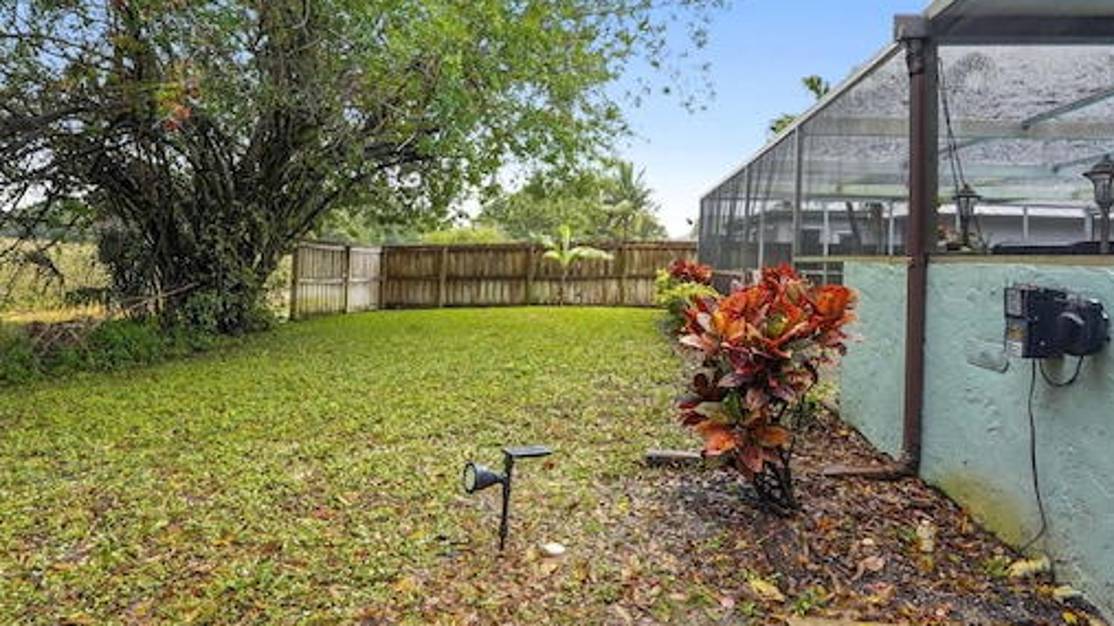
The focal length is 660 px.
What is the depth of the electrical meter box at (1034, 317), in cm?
226.8
